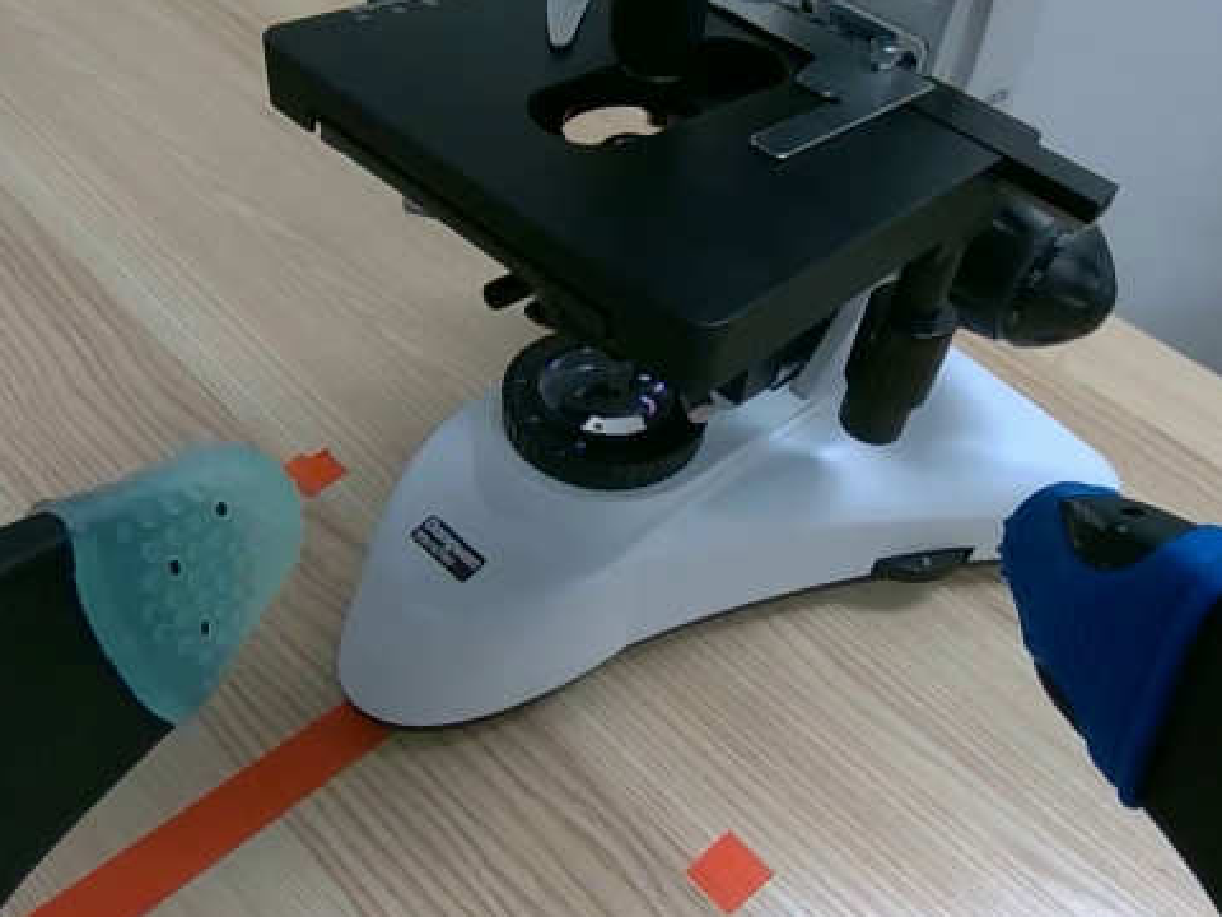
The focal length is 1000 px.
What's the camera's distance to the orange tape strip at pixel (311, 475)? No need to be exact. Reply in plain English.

The orange tape strip at pixel (311, 475) has a depth from the camera of 38 cm.

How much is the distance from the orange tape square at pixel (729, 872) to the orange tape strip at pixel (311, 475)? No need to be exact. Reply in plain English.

The estimated distance from the orange tape strip at pixel (311, 475) to the orange tape square at pixel (729, 872) is 21 cm.

